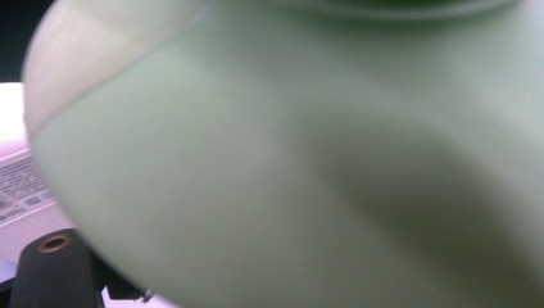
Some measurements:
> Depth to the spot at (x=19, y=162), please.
Depth: 0.156 meters.
